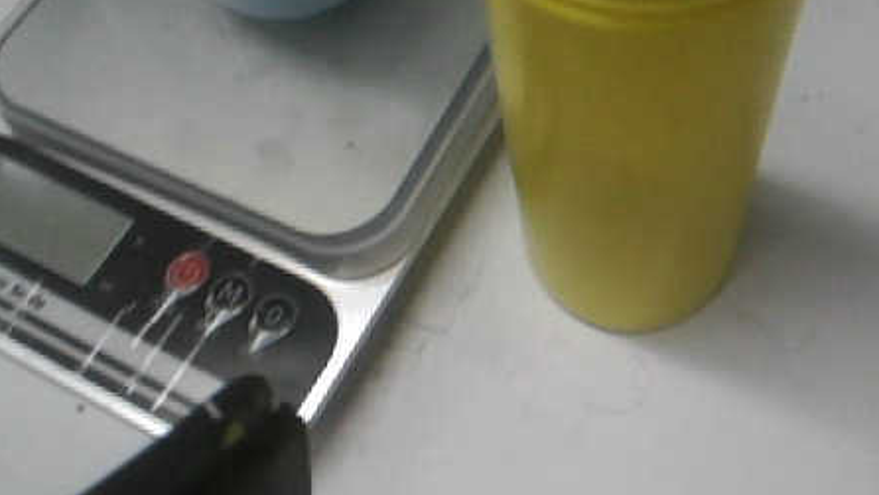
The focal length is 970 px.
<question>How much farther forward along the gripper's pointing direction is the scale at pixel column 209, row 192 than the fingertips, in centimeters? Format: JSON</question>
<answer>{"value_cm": 14.9}</answer>
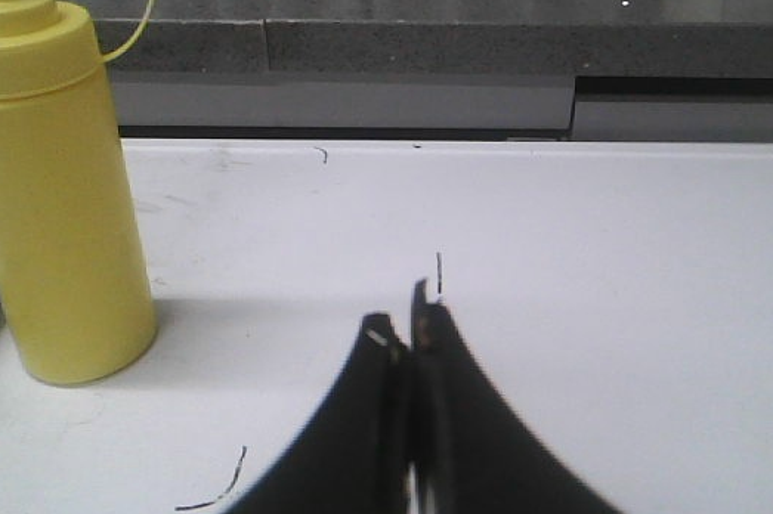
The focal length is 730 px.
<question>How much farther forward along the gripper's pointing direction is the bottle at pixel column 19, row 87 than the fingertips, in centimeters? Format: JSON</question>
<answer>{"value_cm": 16.4}</answer>
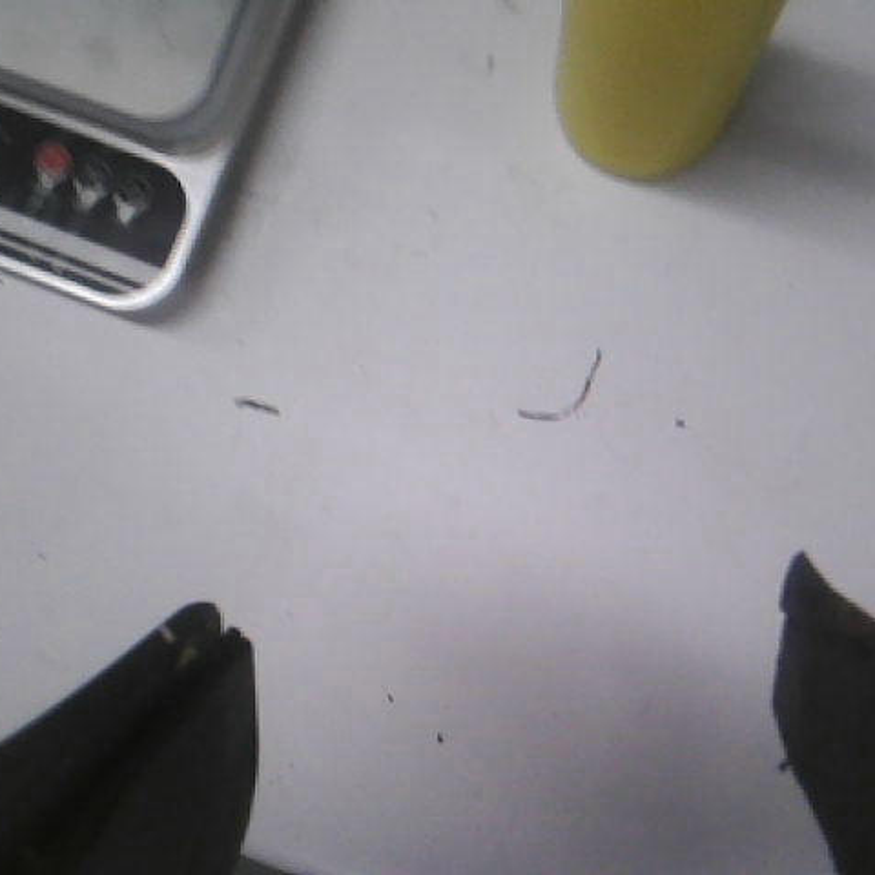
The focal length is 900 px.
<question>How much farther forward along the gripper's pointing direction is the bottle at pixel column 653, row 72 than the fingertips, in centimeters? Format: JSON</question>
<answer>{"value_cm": 17.6}</answer>
